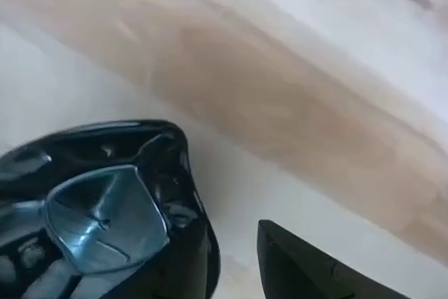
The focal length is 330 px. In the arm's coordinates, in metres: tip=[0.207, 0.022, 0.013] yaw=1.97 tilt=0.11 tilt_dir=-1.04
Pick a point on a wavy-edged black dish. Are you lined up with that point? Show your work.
Wavy-edged black dish: at (79, 205)
Where the gripper would land: (233, 210)
Offset right in the picture ≈ -0.049 m
Offset up in the picture ≈ 0.011 m
Picture right, in the arm's axes = (cos(yaw), sin(yaw)) = (cos(1.97), sin(1.97)) = (-0.389, 0.921)
Picture up, in the arm's axes = (-sin(yaw), cos(yaw)) = (-0.921, -0.389)
Move = offset right × picture right + offset up × picture up = -0.049 × (-0.389, 0.921) + 0.011 × (-0.921, -0.389) = (0.009, -0.049) m
Target = tip + move = (0.207, 0.022) + (0.009, -0.049) = (0.216, -0.027) m
Distance to move = √(0.009² + (-0.049)²) = 0.050 m
Lined up (within 0.02 m)? 0.050 ≥ 0.02, so no
